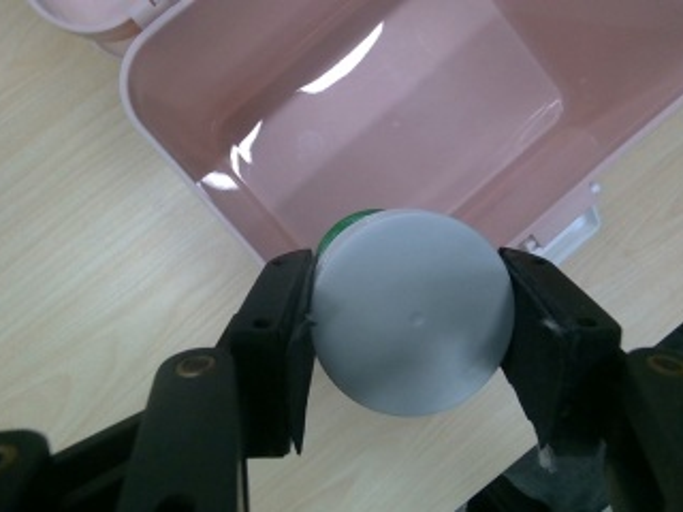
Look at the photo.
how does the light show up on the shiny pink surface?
Bright white glare spots
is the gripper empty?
No, it's holding something
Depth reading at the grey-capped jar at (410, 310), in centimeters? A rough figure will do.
9
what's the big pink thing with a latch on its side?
An open plastic box
